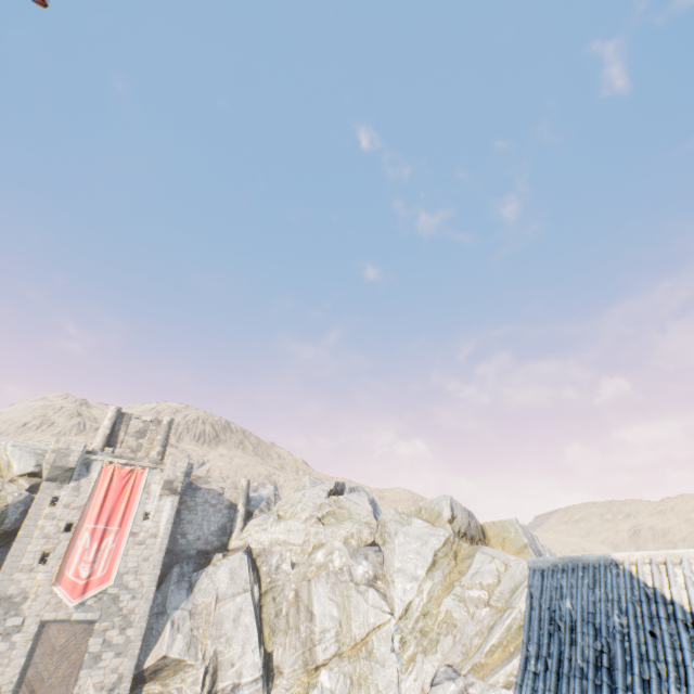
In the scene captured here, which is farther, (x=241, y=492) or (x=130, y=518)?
(x=241, y=492)

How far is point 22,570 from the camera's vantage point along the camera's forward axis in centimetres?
2183

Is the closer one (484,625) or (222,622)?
(484,625)

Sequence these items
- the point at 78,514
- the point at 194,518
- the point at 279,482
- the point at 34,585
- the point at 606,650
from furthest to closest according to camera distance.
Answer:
1. the point at 279,482
2. the point at 194,518
3. the point at 78,514
4. the point at 34,585
5. the point at 606,650

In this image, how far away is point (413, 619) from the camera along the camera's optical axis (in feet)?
73.8

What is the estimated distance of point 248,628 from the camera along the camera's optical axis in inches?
993

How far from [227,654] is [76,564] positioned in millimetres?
11922

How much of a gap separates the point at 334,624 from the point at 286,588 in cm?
601

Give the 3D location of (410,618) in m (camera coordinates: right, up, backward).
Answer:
(4.12, -17.64, -22.53)

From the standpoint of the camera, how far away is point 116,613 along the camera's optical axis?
23.2m

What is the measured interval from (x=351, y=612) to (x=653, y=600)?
24293 mm

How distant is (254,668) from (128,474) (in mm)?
16369

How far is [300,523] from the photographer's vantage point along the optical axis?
104ft

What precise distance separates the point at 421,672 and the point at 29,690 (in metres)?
22.5

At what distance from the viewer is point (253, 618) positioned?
25.7 m

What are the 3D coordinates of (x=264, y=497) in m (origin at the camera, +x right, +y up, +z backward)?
(-8.63, -15.62, -36.09)

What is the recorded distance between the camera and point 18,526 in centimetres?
2414

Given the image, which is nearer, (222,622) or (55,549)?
(55,549)

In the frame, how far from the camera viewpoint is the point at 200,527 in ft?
101

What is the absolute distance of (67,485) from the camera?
24.9 m

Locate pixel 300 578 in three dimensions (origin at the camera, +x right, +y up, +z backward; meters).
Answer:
(-3.74, -18.76, -28.12)

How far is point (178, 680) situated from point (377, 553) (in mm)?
15508

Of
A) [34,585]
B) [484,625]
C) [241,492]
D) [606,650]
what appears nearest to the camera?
[606,650]
